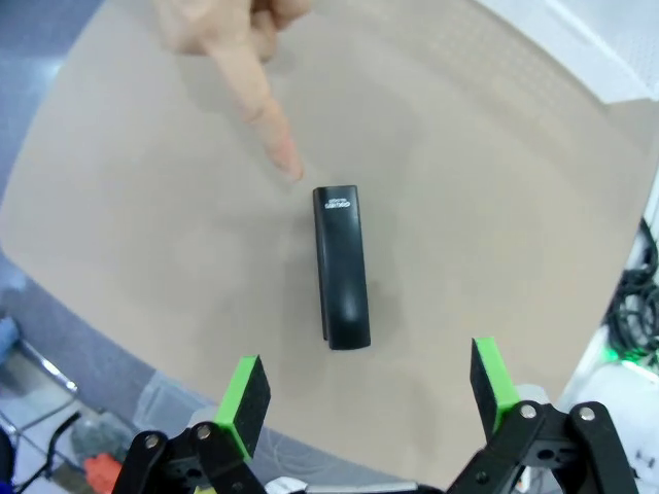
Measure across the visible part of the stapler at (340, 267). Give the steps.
Actual size ≈ 11.0 cm
Edge pixels: (334, 187), (347, 350)
Size in pixels = √((347 − 334)² + (350 − 187)²) = 164 px
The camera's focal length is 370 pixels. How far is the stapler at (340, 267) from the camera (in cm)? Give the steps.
Distance from the camera = focal length × actual size / size in pixels = 370 × 11.0 / 164 = 24.8 cm
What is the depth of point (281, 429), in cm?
30.2
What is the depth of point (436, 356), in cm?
30.5
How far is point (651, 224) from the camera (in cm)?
45.7
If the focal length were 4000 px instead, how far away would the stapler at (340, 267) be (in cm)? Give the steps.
Distance from the camera = focal length × actual size / size in pixels = 4000 × 11.0 / 164 = 268.3 cm
